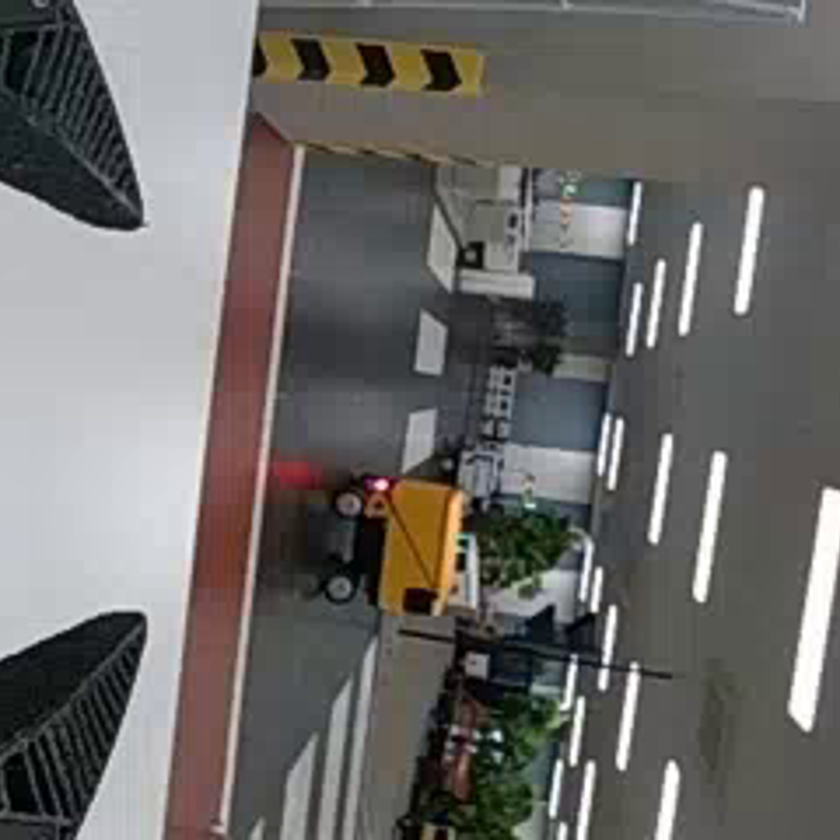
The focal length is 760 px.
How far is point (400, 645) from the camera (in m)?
7.547
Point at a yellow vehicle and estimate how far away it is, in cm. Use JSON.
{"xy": [411, 561], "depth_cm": 439.4}
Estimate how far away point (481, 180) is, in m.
7.227
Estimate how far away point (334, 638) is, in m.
5.015
